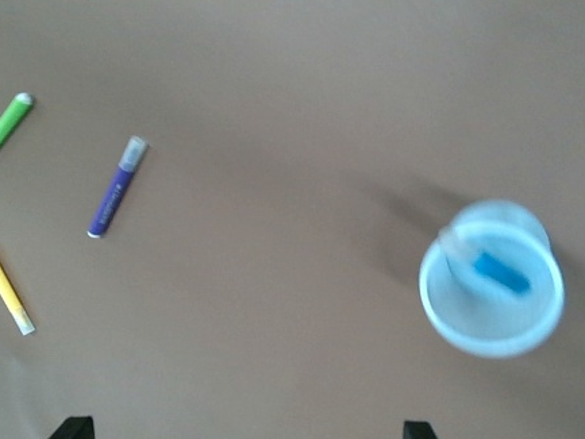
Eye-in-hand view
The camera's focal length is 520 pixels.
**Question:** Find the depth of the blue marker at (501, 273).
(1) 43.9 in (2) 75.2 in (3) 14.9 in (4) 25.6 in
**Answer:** 3

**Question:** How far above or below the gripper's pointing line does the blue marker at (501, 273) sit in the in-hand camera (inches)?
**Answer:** Up: 0.5 in.

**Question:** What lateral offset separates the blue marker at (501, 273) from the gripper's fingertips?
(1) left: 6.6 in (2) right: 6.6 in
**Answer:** 2

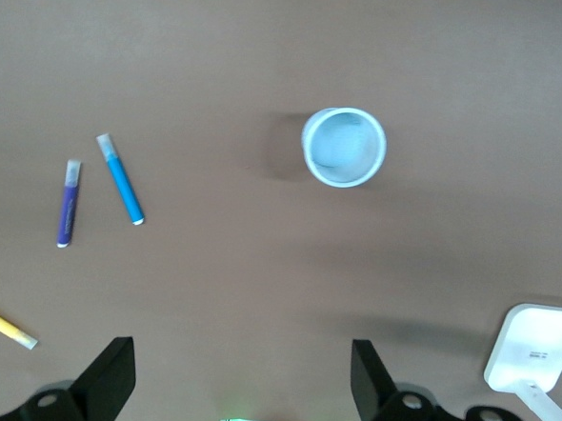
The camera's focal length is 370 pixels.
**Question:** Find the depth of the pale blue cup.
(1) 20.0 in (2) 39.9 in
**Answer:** 1

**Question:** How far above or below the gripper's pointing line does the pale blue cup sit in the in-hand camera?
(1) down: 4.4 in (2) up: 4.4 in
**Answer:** 2

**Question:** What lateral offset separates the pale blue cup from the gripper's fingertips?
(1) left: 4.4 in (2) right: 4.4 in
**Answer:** 2

